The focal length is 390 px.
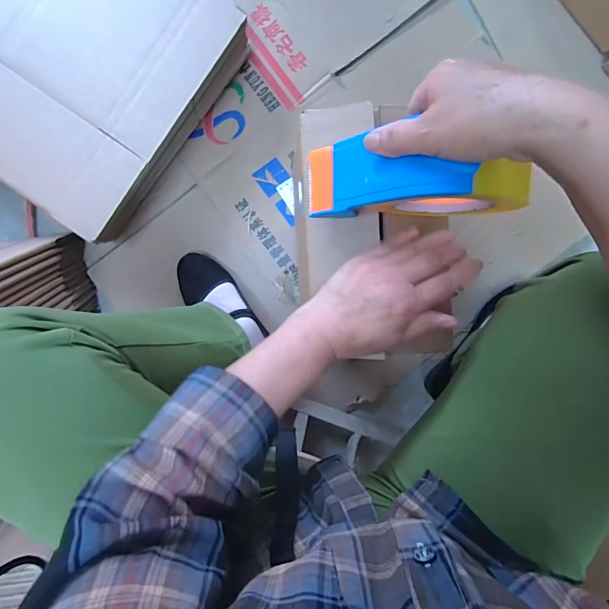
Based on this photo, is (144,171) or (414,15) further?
(414,15)

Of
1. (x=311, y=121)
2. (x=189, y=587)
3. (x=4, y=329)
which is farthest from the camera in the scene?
(x=311, y=121)

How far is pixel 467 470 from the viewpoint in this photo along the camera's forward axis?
351 millimetres

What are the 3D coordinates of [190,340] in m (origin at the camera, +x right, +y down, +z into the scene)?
(-0.135, 0.039, 0.462)

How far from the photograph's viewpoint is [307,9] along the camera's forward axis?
1.990 feet

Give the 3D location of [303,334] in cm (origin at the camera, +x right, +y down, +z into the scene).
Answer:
(-0.2, 2.3, 32.9)

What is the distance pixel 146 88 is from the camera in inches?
21.14

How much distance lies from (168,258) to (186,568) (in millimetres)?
521

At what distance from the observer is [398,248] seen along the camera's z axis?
0.34 meters

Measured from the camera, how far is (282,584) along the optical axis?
22.2 cm

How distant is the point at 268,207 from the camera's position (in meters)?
0.65

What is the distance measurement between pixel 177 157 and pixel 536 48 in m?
0.64

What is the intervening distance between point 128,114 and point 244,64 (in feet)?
0.71

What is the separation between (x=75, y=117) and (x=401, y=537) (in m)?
0.62

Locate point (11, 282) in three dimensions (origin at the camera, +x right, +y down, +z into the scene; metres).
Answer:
(-0.378, -0.031, 0.495)

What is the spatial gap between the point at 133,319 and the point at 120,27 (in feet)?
1.40

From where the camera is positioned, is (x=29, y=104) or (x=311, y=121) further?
(x=29, y=104)

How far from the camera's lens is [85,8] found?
1.686ft

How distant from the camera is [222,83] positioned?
0.59 metres

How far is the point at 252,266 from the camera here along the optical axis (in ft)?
2.18

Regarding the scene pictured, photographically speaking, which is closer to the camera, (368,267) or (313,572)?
(313,572)

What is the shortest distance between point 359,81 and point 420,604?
66.9cm

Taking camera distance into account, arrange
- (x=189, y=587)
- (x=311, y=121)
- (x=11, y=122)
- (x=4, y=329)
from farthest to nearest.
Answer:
(x=11, y=122) > (x=311, y=121) > (x=4, y=329) > (x=189, y=587)
